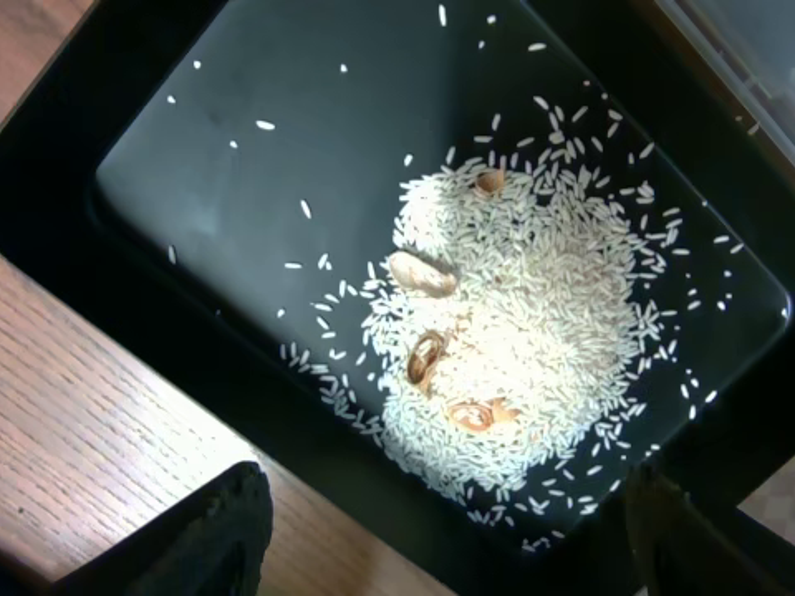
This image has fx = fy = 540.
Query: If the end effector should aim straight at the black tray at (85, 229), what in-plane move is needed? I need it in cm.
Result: left 13.3 cm and up 0.8 cm
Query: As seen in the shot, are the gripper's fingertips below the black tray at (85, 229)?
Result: yes
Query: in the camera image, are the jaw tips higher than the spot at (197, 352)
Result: no
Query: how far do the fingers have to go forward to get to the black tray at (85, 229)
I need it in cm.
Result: 11.8 cm
